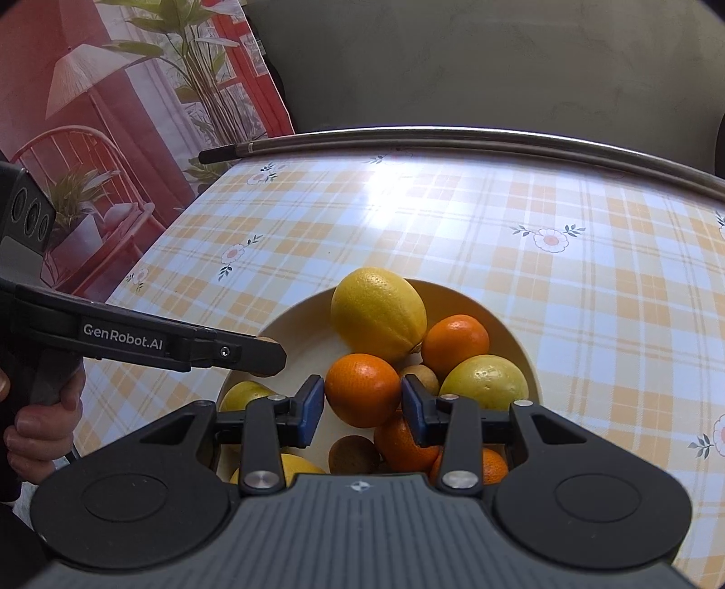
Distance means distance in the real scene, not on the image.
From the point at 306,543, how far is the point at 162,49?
3.184 feet

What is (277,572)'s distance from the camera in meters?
0.035

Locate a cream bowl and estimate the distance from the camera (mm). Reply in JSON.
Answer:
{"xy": [299, 335], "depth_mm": 241}

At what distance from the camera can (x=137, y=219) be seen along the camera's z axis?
27.79 inches

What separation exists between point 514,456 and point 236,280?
1.020ft

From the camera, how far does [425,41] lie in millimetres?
1034

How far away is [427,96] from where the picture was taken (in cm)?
123.6

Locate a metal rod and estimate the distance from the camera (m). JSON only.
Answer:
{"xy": [453, 136], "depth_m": 0.371}

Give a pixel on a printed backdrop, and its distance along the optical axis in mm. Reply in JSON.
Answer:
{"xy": [113, 113], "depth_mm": 547}

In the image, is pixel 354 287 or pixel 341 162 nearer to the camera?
pixel 354 287

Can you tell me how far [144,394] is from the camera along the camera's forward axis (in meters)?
0.263

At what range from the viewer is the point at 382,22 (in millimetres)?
1029

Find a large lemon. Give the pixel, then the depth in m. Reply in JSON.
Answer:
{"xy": [379, 312], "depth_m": 0.186}

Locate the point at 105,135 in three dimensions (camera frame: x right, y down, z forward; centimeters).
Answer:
(-59.4, -38.4, 55.3)

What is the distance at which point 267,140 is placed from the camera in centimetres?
51.8

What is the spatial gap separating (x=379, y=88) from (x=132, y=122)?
3.521 feet

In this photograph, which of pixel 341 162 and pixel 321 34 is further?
pixel 321 34

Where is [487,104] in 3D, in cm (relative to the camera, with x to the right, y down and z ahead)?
(51.7, -79.6, 114.8)

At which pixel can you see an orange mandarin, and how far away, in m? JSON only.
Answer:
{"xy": [363, 389], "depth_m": 0.131}

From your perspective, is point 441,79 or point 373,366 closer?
point 373,366

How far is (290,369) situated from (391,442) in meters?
0.115

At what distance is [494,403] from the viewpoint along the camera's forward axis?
5.65 inches
